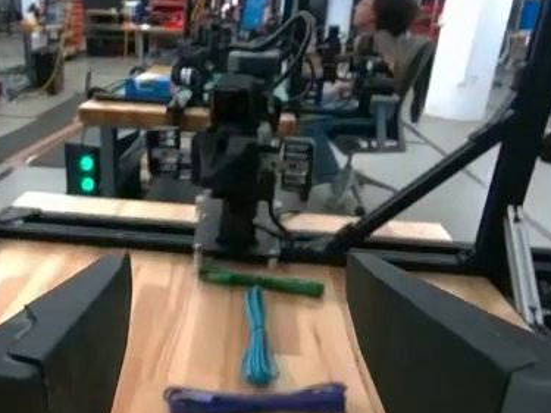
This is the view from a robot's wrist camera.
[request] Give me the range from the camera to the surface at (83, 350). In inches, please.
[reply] Roughly 2.7 inches.
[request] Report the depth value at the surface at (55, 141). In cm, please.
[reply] Roughly 381.6 centimetres.
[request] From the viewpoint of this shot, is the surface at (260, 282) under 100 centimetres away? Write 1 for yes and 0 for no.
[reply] 1
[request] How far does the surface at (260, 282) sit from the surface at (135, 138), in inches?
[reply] Roughly 71.8 inches.
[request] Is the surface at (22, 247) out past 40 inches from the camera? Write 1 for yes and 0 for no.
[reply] 0
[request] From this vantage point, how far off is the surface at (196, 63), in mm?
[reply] Roughly 1622 millimetres.
